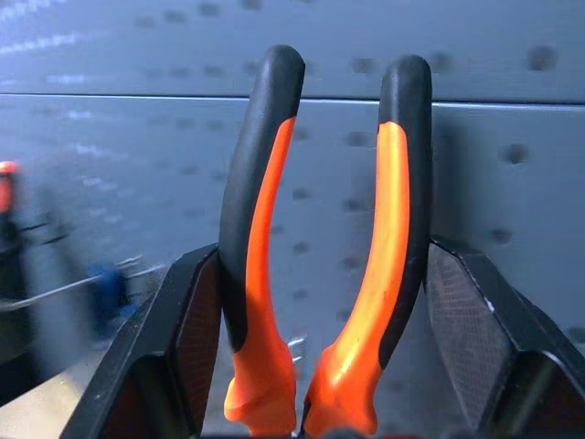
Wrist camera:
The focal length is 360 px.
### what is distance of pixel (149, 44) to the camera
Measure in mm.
174

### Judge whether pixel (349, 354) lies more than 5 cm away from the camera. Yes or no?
Yes

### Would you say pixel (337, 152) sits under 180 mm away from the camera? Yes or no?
Yes

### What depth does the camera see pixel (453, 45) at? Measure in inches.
4.0

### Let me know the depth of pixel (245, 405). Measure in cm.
8.7

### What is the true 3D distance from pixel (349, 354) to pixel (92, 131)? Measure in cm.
22.5

